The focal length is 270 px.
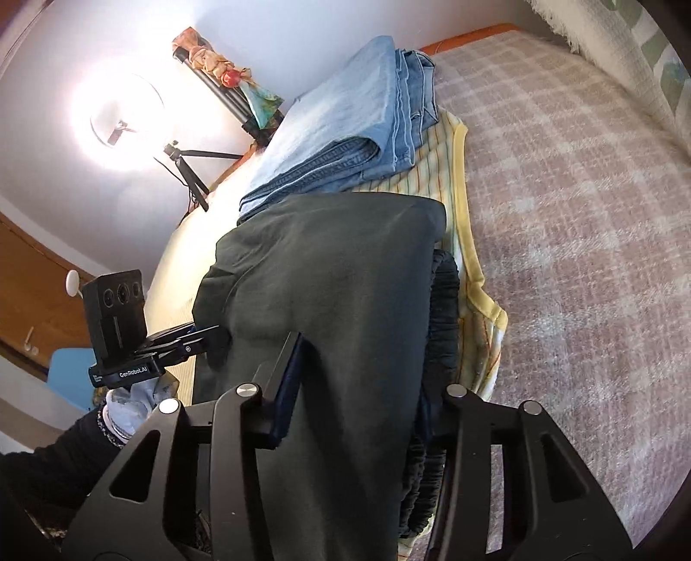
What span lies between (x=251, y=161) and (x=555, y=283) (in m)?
0.53

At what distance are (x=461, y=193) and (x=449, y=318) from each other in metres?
0.09

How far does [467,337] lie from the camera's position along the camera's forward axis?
4.64 inches

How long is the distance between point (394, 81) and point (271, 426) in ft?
0.95

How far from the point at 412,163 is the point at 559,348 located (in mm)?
171

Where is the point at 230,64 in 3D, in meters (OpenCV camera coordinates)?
(-0.205, -0.371, 0.332)

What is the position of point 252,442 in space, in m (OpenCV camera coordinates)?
(-0.027, 0.049, 0.062)

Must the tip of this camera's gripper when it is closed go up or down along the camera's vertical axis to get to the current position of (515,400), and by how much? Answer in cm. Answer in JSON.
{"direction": "down", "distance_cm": 2.5}

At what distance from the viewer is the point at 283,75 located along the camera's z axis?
1.310 ft

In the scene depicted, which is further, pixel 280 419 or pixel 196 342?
pixel 196 342

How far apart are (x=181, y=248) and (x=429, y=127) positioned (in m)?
0.59

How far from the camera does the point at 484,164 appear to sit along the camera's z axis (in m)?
0.17

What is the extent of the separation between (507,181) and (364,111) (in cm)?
14.3

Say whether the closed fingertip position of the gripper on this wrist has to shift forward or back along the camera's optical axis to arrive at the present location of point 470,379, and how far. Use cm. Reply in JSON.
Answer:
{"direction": "back", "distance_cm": 2.0}

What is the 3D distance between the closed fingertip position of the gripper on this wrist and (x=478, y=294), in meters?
0.07

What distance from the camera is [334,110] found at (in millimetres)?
260

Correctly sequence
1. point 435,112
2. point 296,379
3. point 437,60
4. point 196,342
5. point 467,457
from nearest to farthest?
point 467,457 → point 296,379 → point 196,342 → point 435,112 → point 437,60

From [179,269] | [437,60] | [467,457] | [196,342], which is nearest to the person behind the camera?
[467,457]

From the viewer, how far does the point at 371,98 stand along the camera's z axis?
0.22 metres

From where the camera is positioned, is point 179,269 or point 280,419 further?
point 179,269

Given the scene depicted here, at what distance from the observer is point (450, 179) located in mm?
173

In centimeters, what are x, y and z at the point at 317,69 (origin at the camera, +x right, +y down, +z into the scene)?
(-5.3, -38.0, 39.1)

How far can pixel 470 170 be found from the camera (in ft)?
0.56

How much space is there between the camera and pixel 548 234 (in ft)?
0.39

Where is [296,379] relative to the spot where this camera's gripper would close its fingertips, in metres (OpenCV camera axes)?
(-0.020, 0.004, -0.036)

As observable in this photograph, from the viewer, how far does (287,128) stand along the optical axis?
346 millimetres

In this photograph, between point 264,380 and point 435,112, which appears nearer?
point 264,380
